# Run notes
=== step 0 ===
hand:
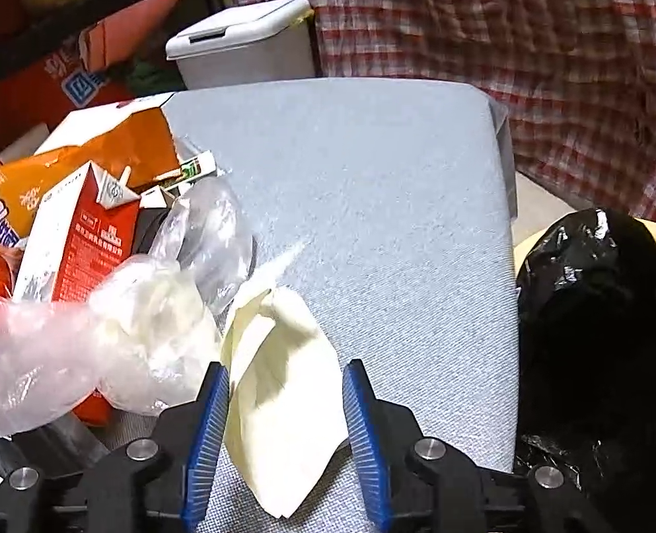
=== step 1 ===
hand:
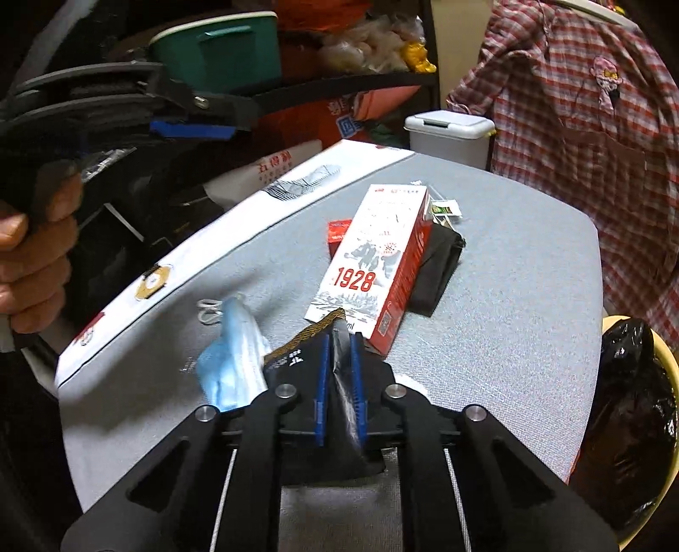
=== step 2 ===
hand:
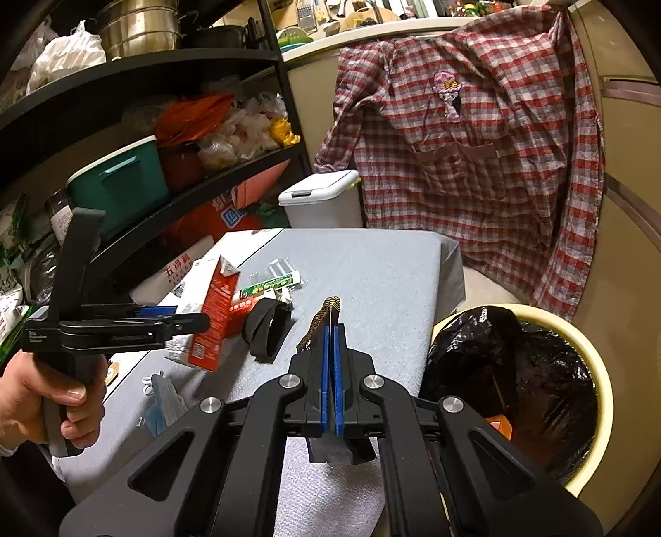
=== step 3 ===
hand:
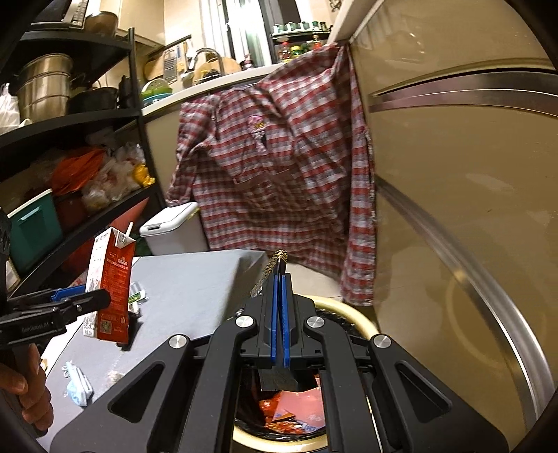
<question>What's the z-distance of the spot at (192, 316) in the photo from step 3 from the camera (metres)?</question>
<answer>That's 0.333 meters.</answer>
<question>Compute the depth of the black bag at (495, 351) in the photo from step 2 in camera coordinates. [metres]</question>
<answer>Roughly 0.240 meters.</answer>
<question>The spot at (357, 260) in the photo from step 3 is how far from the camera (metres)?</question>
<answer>It's about 0.520 meters away.</answer>
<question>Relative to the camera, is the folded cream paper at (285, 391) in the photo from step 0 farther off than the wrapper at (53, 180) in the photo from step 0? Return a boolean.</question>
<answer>false</answer>
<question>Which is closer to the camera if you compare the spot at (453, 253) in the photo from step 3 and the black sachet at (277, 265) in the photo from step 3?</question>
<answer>Should be the black sachet at (277, 265) in the photo from step 3.</answer>
